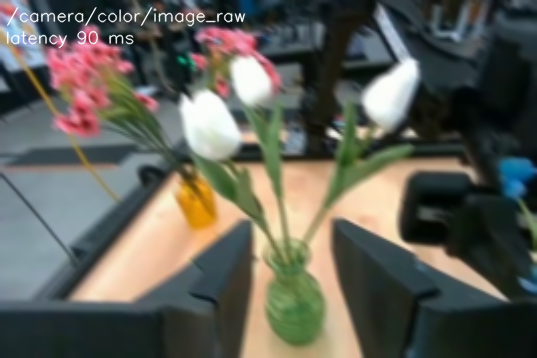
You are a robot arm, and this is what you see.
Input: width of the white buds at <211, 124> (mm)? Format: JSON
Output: {"value_mm": 32}
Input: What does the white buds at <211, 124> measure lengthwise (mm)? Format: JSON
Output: {"value_mm": 46}
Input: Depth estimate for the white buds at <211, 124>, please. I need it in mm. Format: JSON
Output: {"value_mm": 201}
